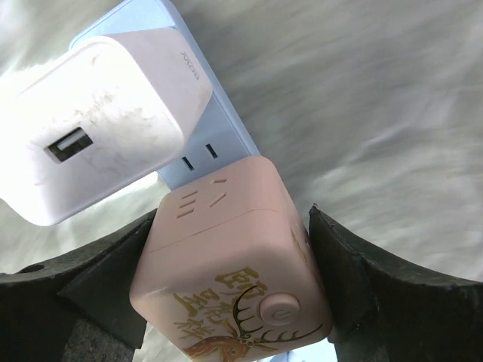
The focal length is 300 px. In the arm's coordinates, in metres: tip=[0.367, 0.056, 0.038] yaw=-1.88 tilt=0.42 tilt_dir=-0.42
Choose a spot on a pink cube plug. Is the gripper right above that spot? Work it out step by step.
Pink cube plug: at (235, 257)
Going straight down, the gripper lands at: (236, 216)
Offset right in the picture ≈ -0.001 m
Offset up in the picture ≈ 0.025 m (measured in the arm's xy plane; from this camera angle, the point appears below the landing spot)
Picture right, in the arm's axes = (cos(yaw), sin(yaw)) = (cos(-1.88), sin(-1.88)) = (-0.304, -0.953)
Picture up, in the arm's axes = (-sin(yaw), cos(yaw)) = (0.953, -0.304)
Move = offset right × picture right + offset up × picture up = -0.001 × (-0.304, -0.953) + 0.025 × (0.953, -0.304) = (0.024, -0.007) m
Goal = tip + move = (0.367, 0.056) + (0.024, -0.007) = (0.391, 0.049) m
Distance to move = √(0.024² + (-0.007)²) = 0.025 m
Lined up (within 0.02 m)? 0.025 ≥ 0.02, so no
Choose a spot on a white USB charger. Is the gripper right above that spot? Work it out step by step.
White USB charger: at (106, 121)
Going straight down, the gripper lands at: (236, 216)
Offset right in the picture ≈ -0.032 m
Offset up in the picture ≈ 0.063 m
Picture right, in the arm's axes = (cos(yaw), sin(yaw)) = (cos(-1.88), sin(-1.88)) = (-0.304, -0.953)
Picture up, in the arm's axes = (-sin(yaw), cos(yaw)) = (0.953, -0.304)
Move = offset right × picture right + offset up × picture up = -0.032 × (-0.304, -0.953) + 0.063 × (0.953, -0.304) = (0.070, 0.011) m
Goal = tip + move = (0.367, 0.056) + (0.070, 0.011) = (0.437, 0.067) m
Distance to move = √(0.070² + 0.011²) = 0.071 m
Lined up (within 0.02 m)? 0.071 ≥ 0.02, so no
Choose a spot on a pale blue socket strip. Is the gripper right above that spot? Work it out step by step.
Pale blue socket strip: at (224, 128)
Going straight down, the gripper lands at: (236, 216)
Offset right in the picture ≈ -0.005 m
Offset up in the picture ≈ 0.042 m
Picture right, in the arm's axes = (cos(yaw), sin(yaw)) = (cos(-1.88), sin(-1.88)) = (-0.304, -0.953)
Picture up, in the arm's axes = (-sin(yaw), cos(yaw)) = (0.953, -0.304)
Move = offset right × picture right + offset up × picture up = -0.005 × (-0.304, -0.953) + 0.042 × (0.953, -0.304) = (0.042, -0.008) m
Goal = tip + move = (0.367, 0.056) + (0.042, -0.008) = (0.409, 0.048) m
Distance to move = √(0.042² + (-0.008)²) = 0.043 m
Lined up (within 0.02 m)? 0.043 ≥ 0.02, so no
